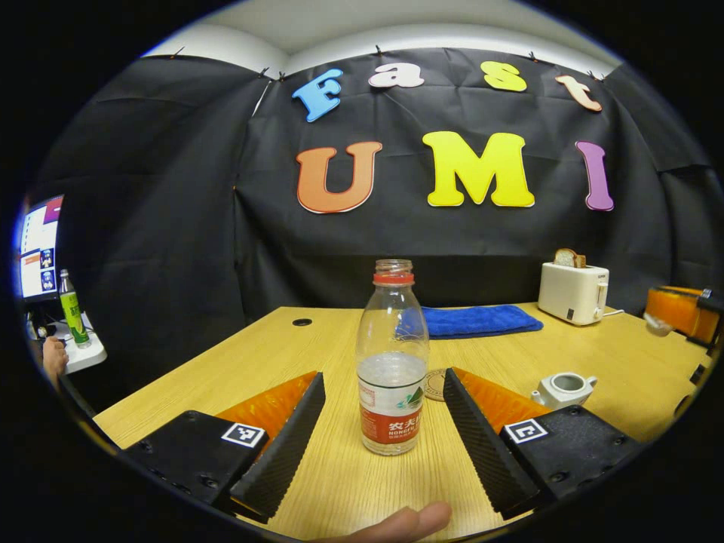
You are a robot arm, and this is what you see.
Input: Farther one, the bench seen at x=327, y=339 or the spot at pixel x=334, y=103?
Output: Between the spot at pixel x=334, y=103 and the bench seen at x=327, y=339, the one that lies farther from the camera is the spot at pixel x=334, y=103.
Input: Which is closer: the spot at pixel x=571, y=308, the spot at pixel x=320, y=283?
Output: Looking at the spot at pixel x=571, y=308 and the spot at pixel x=320, y=283, the camera sits closer to the spot at pixel x=571, y=308.
Input: Range to the spot at pixel x=489, y=148?
Output: The range from the camera to the spot at pixel x=489, y=148 is 0.588 m.
Input: The spot at pixel x=397, y=223 or the spot at pixel x=311, y=409, farther from camera?
Output: Checking the spot at pixel x=397, y=223 against the spot at pixel x=311, y=409, the farther from the camera turns out to be the spot at pixel x=397, y=223.
